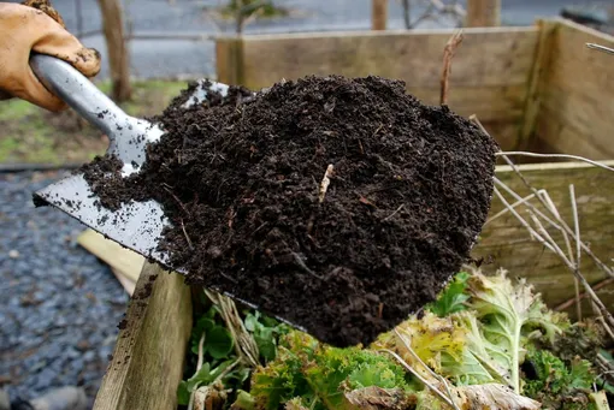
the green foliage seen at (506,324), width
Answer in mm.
I'd say 120 mm.
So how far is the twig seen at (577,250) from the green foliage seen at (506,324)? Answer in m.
0.150 m or so.
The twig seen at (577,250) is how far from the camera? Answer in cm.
It's about 117.2 cm away.
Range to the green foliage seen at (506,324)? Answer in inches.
Approximately 44.4 in.
